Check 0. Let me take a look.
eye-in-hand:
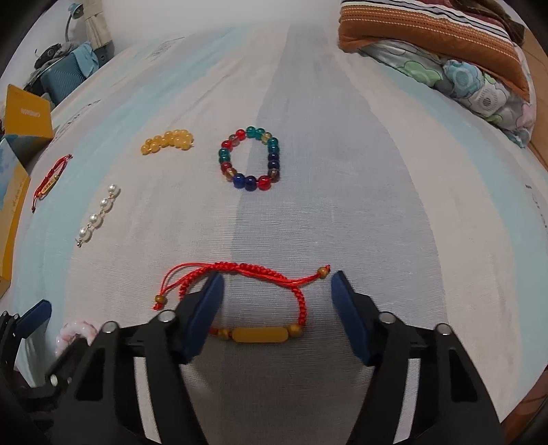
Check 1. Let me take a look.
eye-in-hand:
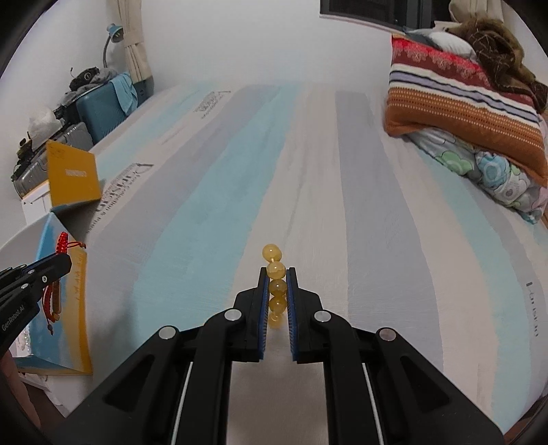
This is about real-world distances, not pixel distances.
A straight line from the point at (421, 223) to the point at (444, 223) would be 7.3 cm long.
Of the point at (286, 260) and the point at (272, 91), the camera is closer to the point at (286, 260).
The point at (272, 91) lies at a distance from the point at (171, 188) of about 68.8 cm.
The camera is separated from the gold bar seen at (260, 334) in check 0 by 9.5 cm.
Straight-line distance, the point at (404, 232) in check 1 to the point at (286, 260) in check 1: 22.1 cm.
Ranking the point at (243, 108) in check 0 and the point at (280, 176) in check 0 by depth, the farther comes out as the point at (243, 108) in check 0.
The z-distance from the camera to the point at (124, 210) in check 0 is 13.6 cm.
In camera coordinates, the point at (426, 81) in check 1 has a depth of 44.7 cm.
